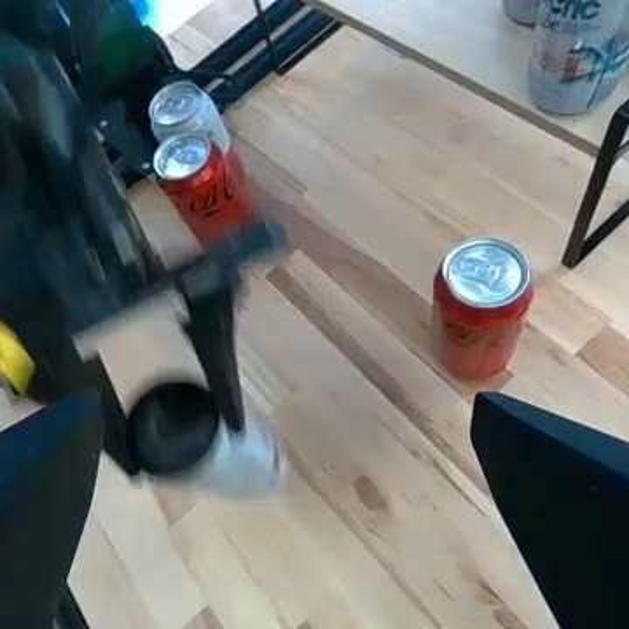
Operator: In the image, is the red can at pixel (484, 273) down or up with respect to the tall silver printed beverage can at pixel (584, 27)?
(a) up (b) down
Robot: b
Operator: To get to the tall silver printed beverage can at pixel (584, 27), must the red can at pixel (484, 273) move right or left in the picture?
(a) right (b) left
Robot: a
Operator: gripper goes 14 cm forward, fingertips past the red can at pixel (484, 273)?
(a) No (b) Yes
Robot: a
